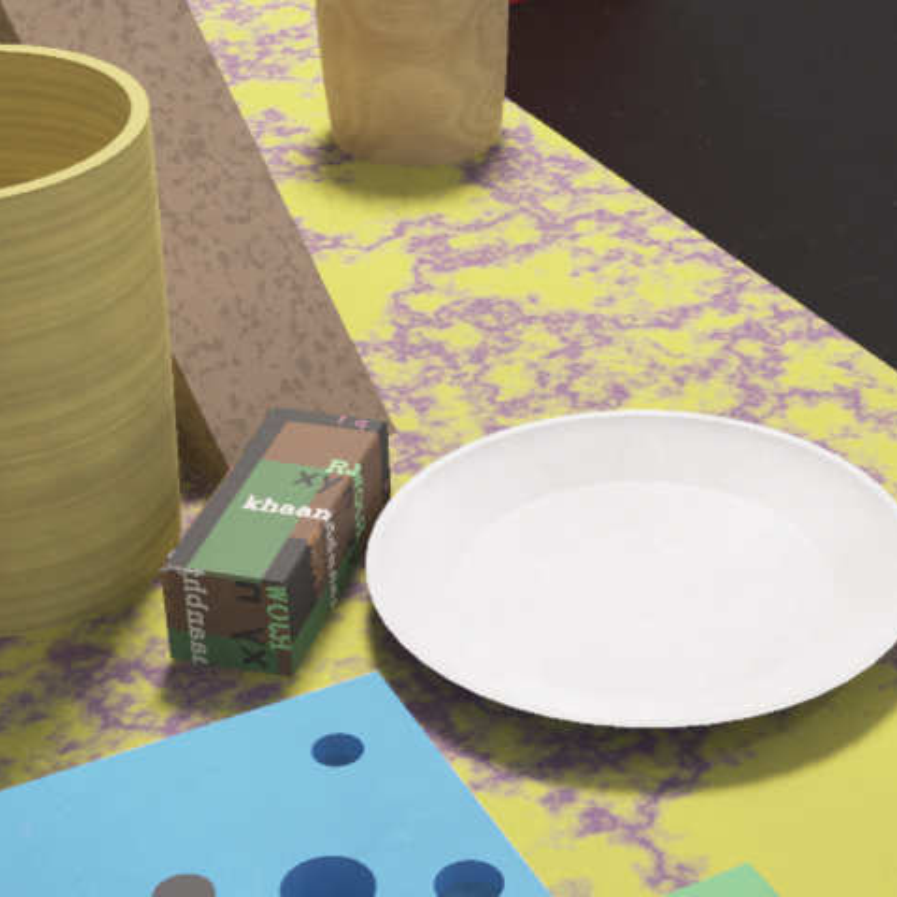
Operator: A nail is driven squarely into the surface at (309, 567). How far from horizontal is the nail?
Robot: 2 degrees
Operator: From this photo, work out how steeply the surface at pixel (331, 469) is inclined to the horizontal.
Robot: 0 degrees
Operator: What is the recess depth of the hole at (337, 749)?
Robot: 0.6 cm
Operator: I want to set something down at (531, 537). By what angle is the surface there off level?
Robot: 0 degrees
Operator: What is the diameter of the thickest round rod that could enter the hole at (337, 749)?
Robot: 1.2 cm
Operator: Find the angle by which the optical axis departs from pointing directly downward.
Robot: 58 degrees
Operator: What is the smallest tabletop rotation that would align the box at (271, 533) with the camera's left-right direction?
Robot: 73 degrees
